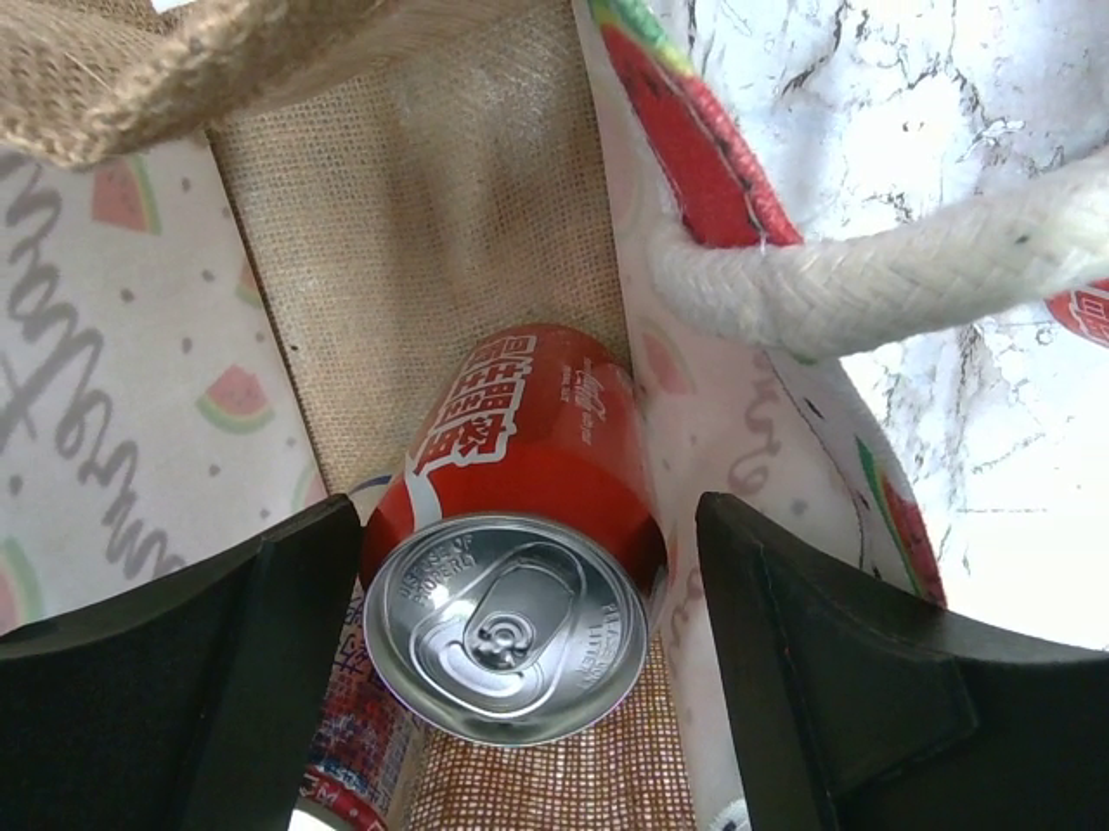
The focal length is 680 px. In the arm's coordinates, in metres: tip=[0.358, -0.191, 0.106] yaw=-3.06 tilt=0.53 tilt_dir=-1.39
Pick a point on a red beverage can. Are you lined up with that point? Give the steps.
Red beverage can: at (522, 521)
Spot straight below the gripper: (528, 509)
Offset right in the picture: about 0.002 m
Offset up in the picture: about 0.012 m
Picture right, in the arm's axes = (cos(yaw), sin(yaw)) = (cos(-3.06), sin(-3.06)) = (-0.997, -0.082)
Picture up, in the arm's axes = (-sin(yaw), cos(yaw)) = (0.082, -0.997)
Move = offset right * picture right + offset up * picture up = 0.002 * (-0.997, -0.082) + 0.012 * (0.082, -0.997) = (-0.001, -0.012) m
Goal = tip + move = (0.358, -0.191) + (-0.001, -0.012) = (0.357, -0.203) m
Length of the move = sqrt((-0.001)^2 + (-0.012)^2) = 0.012 m
Lined up (within 0.02 m)? 0.012 < 0.02, so yes
